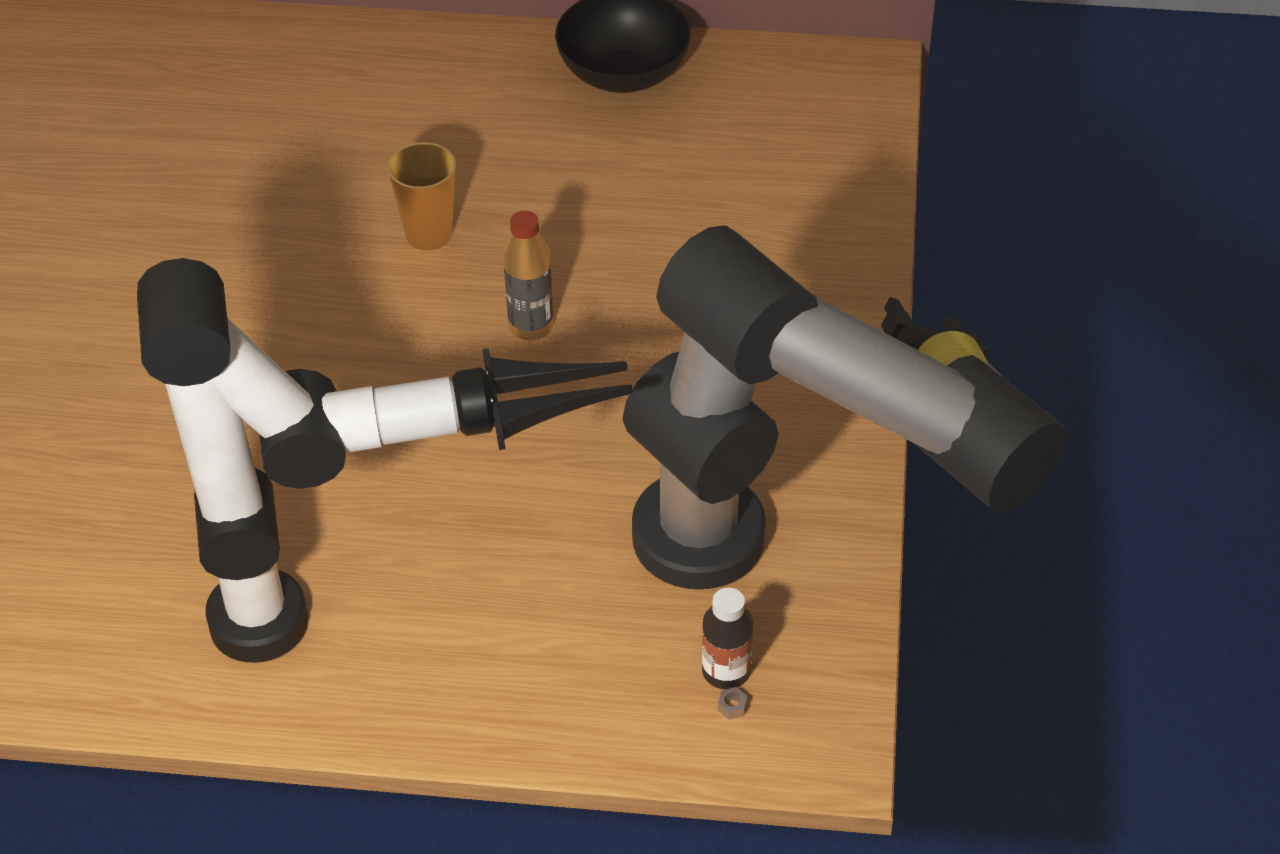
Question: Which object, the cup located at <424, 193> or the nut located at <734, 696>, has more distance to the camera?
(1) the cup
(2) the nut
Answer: (1) the cup

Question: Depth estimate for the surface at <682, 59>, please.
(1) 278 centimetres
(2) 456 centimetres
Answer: (1) 278 centimetres

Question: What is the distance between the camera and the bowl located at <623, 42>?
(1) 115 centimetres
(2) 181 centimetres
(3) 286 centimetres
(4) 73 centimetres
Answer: (3) 286 centimetres

